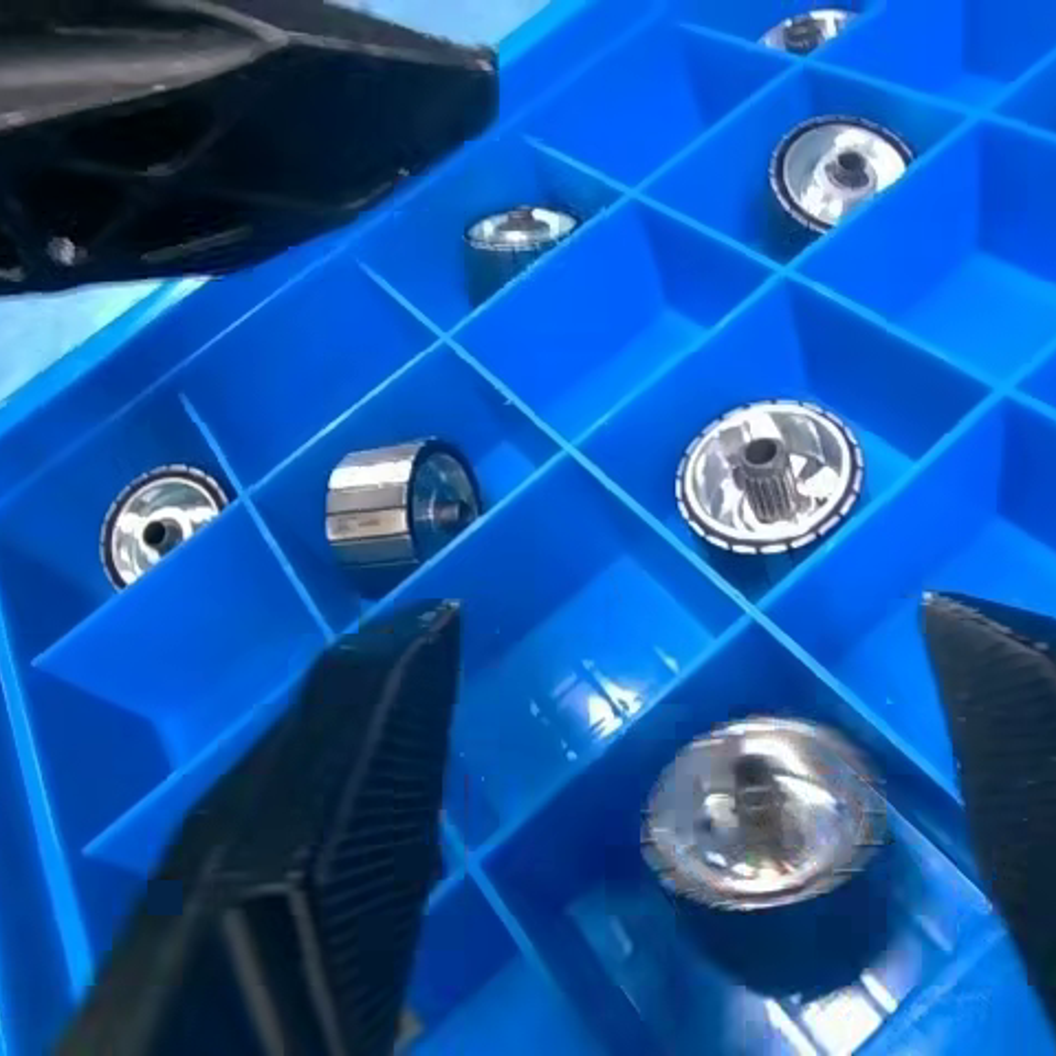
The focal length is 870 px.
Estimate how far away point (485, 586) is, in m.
0.169
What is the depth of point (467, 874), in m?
0.126
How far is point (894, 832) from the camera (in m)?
0.140
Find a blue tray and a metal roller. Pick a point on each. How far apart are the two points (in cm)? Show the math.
Blue tray: at (1004, 317), depth ≈ 19.3 cm
Metal roller: at (168, 504), depth ≈ 19.8 cm
Difference in the image plane ≈ 19.4 cm
Depth difference = 19.8 - 19.3 = 0.5 cm
Total distance = √(difference in the image plane² + depth difference²) = √(19.4² + 0.5²) = 19.4 cm
